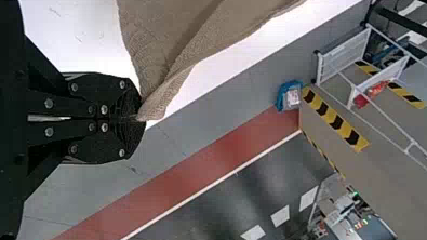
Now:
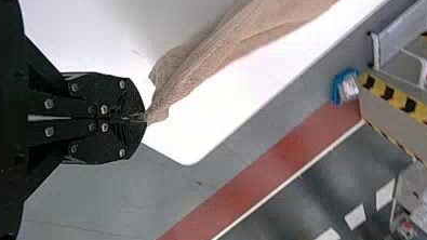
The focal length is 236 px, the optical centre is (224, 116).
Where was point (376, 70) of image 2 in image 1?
[317, 87]
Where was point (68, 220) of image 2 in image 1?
out of view
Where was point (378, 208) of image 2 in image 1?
[301, 209]
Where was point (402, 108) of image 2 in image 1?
[331, 124]
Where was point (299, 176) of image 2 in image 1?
[236, 174]
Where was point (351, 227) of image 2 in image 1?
[276, 225]
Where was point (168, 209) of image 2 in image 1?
[93, 193]
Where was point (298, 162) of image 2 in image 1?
[236, 161]
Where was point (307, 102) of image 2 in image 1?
[253, 104]
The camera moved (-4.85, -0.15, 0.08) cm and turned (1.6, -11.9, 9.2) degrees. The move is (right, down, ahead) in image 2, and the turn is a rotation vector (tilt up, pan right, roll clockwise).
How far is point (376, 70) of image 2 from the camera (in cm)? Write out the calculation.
In image 1: (317, 87)
Lens distortion: small
Corrected for the turn = (317, 87) rotated by (-1.6, 11.9, -9.2) degrees = (373, 71)
Shift in x = 373 − 376 = -3 px, too small to triangulate
Estimated depth ≈ 212.8 cm
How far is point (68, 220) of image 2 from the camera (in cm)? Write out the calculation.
In image 1: out of view, so can't triangulate
Estimated depth ≈ 167.7 cm
